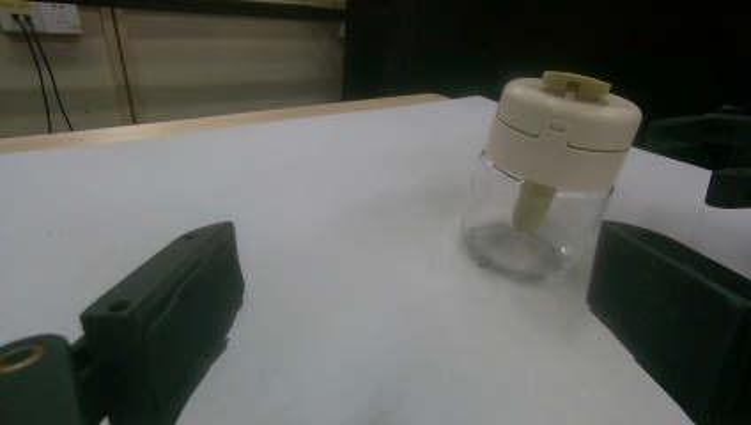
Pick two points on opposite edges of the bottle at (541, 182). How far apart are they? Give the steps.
True span: about 12.8 cm
Endpoints: (506, 273), (583, 76)
Span in pixels = sqrt((583 - 506)^2 + (273 - 76)^2) = 212 px
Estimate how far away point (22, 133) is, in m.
1.150
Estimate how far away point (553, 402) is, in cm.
17.6
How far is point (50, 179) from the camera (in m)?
0.285
